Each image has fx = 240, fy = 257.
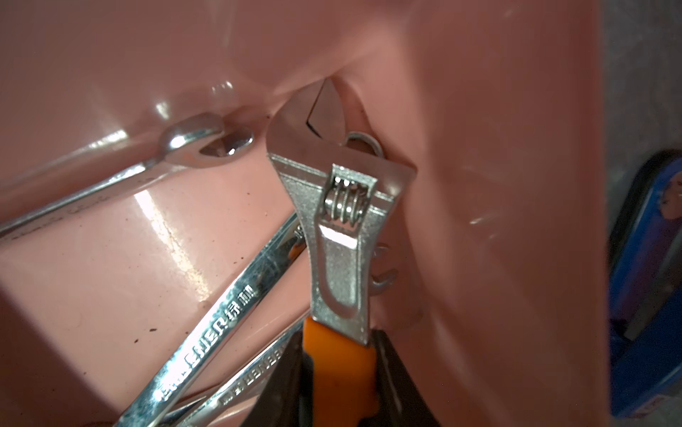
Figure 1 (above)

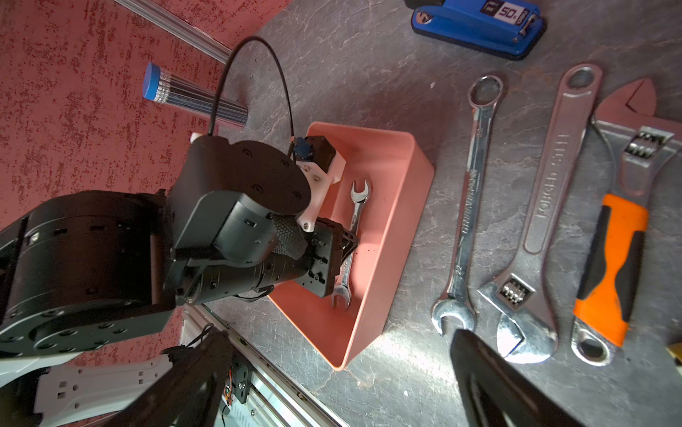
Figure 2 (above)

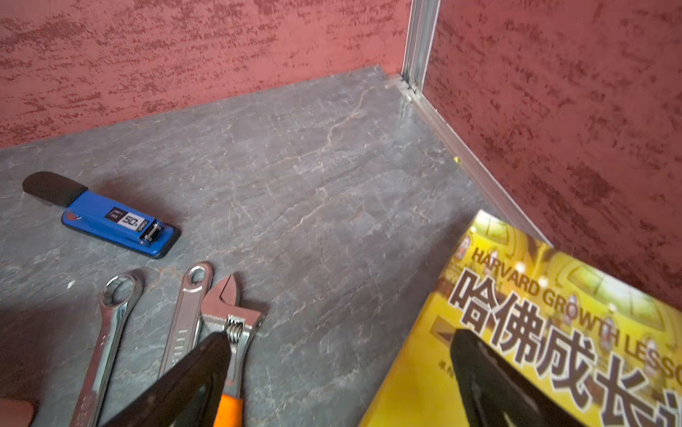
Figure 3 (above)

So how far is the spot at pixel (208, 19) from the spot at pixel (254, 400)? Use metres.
I get 0.444 meters.
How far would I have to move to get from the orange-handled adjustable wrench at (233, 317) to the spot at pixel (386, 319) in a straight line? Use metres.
Close to 0.132 meters.
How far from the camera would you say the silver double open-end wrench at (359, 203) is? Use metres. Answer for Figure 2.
It's 0.338 meters away.
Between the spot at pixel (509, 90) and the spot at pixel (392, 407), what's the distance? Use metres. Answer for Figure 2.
approx 0.356 meters
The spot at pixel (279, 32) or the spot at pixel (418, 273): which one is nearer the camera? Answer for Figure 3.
the spot at pixel (418, 273)
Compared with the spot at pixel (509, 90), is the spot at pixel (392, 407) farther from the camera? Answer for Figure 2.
yes
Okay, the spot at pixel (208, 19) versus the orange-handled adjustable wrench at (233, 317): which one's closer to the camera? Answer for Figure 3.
I'd say the orange-handled adjustable wrench at (233, 317).
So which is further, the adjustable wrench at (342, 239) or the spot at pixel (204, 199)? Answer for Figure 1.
Farther: the spot at pixel (204, 199)
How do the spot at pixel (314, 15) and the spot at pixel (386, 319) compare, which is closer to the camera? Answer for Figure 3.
Pretty sure it's the spot at pixel (386, 319).
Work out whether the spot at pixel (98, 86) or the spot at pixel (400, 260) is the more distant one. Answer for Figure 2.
The spot at pixel (98, 86) is farther.
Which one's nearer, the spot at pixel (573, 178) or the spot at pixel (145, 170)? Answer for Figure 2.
The spot at pixel (573, 178) is nearer.
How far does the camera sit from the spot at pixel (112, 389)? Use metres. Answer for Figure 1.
Depth: 0.122 meters.
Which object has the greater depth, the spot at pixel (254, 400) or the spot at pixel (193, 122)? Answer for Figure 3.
That would be the spot at pixel (193, 122).
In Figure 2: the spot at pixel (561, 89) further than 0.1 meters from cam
yes
